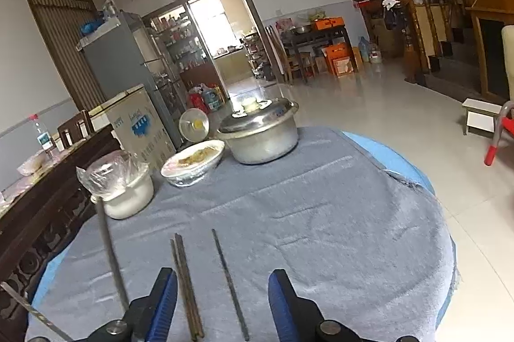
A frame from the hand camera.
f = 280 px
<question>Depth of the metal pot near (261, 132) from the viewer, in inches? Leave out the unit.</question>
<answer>23.4</answer>
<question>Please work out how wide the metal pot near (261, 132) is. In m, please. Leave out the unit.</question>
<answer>0.197</answer>
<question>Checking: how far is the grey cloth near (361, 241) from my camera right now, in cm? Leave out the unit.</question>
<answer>34.7</answer>
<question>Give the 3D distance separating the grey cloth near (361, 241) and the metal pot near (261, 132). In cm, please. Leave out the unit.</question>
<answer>34.1</answer>
